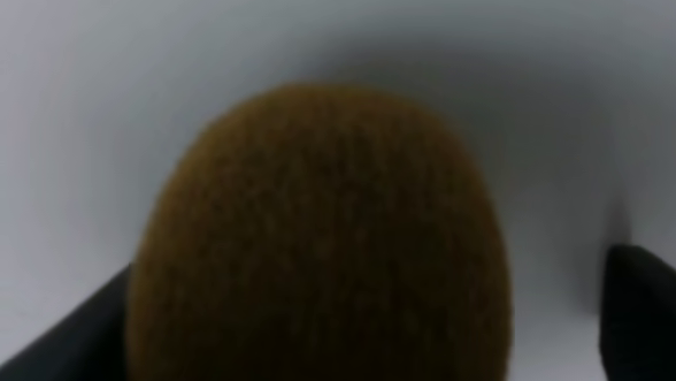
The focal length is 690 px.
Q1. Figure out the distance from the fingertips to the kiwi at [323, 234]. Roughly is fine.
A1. About 4cm straight-line.

